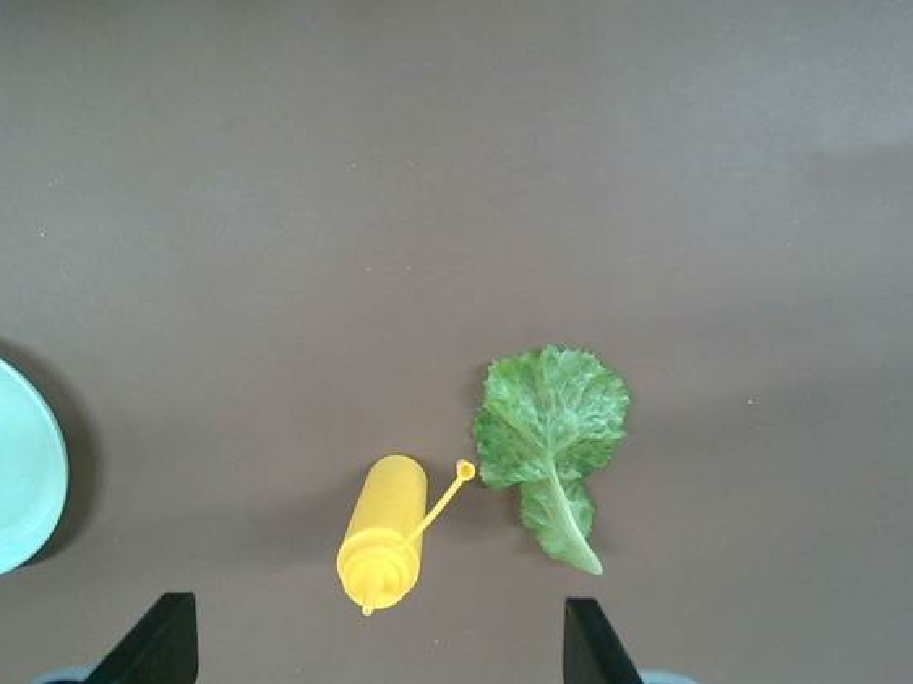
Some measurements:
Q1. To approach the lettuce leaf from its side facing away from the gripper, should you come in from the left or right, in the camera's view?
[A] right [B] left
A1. [A]

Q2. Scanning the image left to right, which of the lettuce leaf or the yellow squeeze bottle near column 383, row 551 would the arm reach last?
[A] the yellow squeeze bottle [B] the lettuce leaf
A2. [B]

